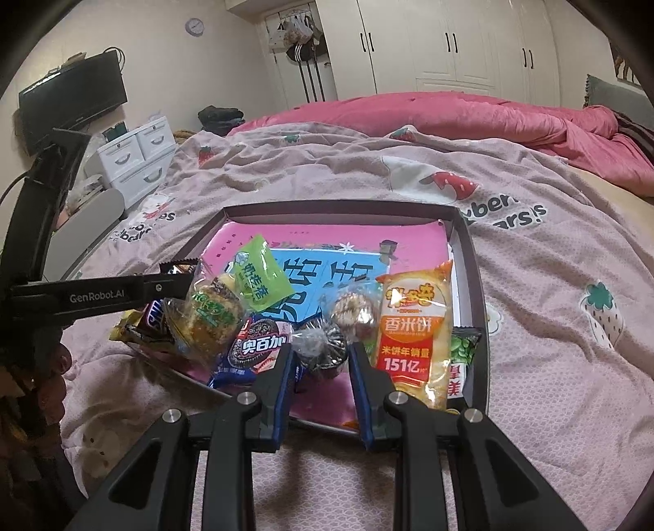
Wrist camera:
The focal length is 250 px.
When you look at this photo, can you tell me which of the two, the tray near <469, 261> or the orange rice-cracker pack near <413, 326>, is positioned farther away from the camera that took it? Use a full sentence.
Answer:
Looking at the tray near <469, 261> and the orange rice-cracker pack near <413, 326>, the one further back is the tray.
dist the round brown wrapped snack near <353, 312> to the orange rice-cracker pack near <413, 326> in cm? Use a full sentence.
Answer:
The 3D distance between the round brown wrapped snack near <353, 312> and the orange rice-cracker pack near <413, 326> comes to 3.4cm.
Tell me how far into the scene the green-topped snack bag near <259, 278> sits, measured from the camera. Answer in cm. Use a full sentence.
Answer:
Measured from the camera, the green-topped snack bag near <259, 278> is 21.6cm away.
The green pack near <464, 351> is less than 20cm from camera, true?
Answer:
yes
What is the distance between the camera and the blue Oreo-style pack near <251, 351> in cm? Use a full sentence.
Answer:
The range from the camera to the blue Oreo-style pack near <251, 351> is 15.5cm.
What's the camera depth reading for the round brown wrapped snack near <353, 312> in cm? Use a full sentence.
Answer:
The camera is separated from the round brown wrapped snack near <353, 312> by 13.4cm.
